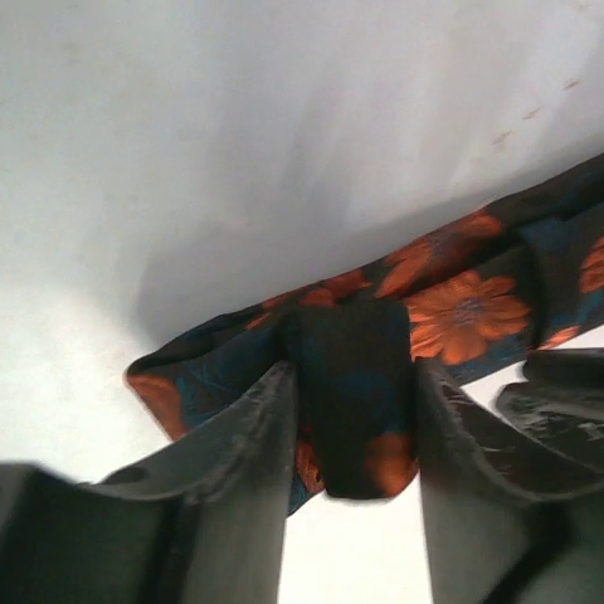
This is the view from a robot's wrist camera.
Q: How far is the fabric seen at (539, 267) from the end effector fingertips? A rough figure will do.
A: Estimated at 7 centimetres.
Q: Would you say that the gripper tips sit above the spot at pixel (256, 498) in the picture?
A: Yes.
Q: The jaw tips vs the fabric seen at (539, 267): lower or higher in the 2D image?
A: In the 2D image, the jaw tips appear lower than the fabric seen at (539, 267).
